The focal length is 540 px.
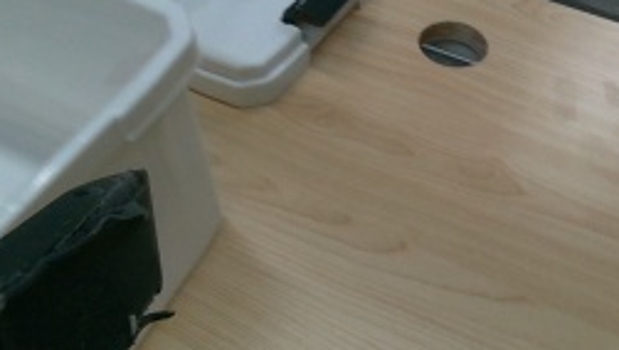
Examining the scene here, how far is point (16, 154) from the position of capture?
0.326m

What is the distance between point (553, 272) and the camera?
26.1 centimetres

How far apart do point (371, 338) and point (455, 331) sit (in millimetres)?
40

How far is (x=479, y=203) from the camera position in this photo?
0.288m

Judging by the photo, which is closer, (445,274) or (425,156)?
(445,274)

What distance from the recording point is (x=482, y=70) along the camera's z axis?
348 mm

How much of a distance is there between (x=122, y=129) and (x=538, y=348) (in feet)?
0.659

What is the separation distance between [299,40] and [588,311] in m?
0.228

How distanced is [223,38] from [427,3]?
0.520ft

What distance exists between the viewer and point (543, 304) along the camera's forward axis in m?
0.252

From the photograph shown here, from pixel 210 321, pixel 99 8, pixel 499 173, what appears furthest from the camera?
pixel 499 173

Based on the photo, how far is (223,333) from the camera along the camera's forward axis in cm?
25.6

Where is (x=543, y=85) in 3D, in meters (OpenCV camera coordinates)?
(0.156, -0.060, 0.338)

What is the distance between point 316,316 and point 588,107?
0.218 meters

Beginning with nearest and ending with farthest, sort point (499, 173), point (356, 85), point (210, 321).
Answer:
point (210, 321)
point (499, 173)
point (356, 85)

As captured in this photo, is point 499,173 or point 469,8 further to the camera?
point 469,8

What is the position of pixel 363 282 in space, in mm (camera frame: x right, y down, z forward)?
(28, 53, 266)

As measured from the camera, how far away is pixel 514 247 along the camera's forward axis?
27.0 cm

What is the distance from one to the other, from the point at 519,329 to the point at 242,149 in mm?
179

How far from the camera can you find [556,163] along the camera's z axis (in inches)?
11.82

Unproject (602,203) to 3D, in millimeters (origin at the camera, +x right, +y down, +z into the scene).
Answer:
(164, 16, 283)

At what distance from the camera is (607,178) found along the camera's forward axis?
29.2cm

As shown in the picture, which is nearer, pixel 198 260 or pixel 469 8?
pixel 198 260
